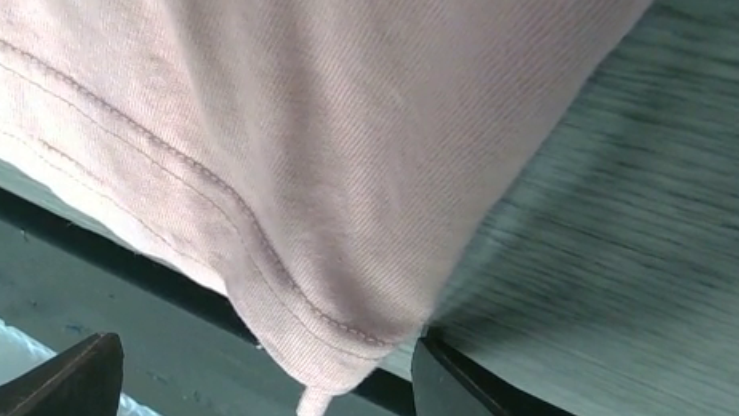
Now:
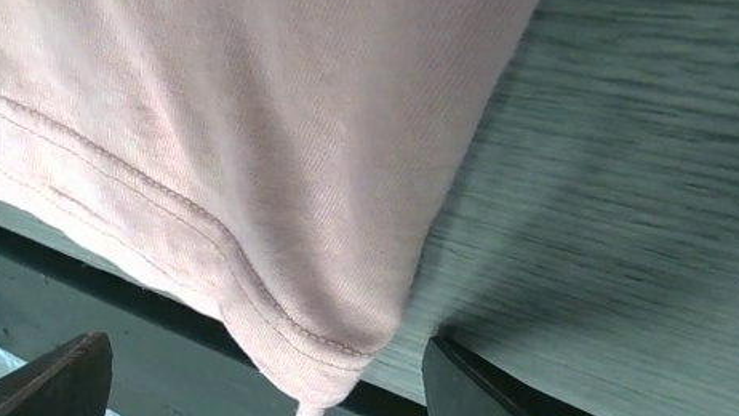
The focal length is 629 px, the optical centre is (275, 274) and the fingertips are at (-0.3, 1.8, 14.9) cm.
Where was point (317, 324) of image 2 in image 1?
[339, 310]
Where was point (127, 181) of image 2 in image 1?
[130, 139]
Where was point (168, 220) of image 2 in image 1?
[175, 185]
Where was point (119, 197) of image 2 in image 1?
[118, 156]
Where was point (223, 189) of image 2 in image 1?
[244, 156]
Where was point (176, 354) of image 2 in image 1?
[166, 322]
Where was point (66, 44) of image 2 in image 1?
out of view
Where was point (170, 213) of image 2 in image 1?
[177, 178]
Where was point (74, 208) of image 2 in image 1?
[65, 164]
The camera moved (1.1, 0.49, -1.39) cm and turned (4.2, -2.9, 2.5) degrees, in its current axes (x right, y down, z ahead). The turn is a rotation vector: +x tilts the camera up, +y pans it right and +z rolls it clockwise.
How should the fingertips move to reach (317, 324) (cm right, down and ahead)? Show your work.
Same point in image 1: (339, 310)
Lens distortion: small
With the camera's turn undone = (339, 310) rotated by (-4.2, 2.9, -2.5) degrees = (374, 353)
Parallax in x = 374 - 317 = 57 px
Pixels from centre = 374 - 275 = 99 px
Depth = (focal length * move right - pixels from centre * move ahead) / parallax = (629 * 1.1 - 99 * (-1.39)) / 57 = (691.9 - (-137.61)) / 57 = 829.51 / 57 = 14.6 cm
Right of the camera = (x - centre x) * depth / focal length = (317 - 275) * 14.6 / 629 = 1.0 cm
Down from the camera = (y - centre y) * depth / focal length = (324 - 274) * 14.6 / 629 = 1.2 cm
Offset = (right, down, depth) - fingertips = (1.0, 1.2, 14.6) - (-0.3, 1.8, 14.9) = (1.3, -0.6, -0.3) cm
If I closed now, would that point be between the fingertips? yes
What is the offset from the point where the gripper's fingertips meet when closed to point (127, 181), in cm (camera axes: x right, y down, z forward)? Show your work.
Same point in image 1: (130, 139)
Lens distortion: small
With the camera's turn undone = (130, 139) rotated by (-4.2, 2.9, -2.5) degrees = (160, 193)
Parallax in x = 160 - 127 = 33 px
Pixels from centre = 160 - 275 = -115 px
Depth = (focal length * move right - pixels from centre * move ahead) / parallax = (629 * 1.1 - (-115) * (-1.39)) / 33 = (691.9 - 159.85) / 33 = 532.05 / 33 = 16.1 cm
Right of the camera = (x - centre x) * depth / focal length = (127 - 275) * 16.1 / 629 = -3.8 cm
Down from the camera = (y - centre y) * depth / focal length = (181 - 274) * 16.1 / 629 = -2.4 cm
Offset = (right, down, depth) - fingertips = (-3.8, -2.4, 16.1) - (-0.3, 1.8, 14.9) = (-3.5, -4.2, 1.2) cm
If I closed now, would that point be between the fingertips? no
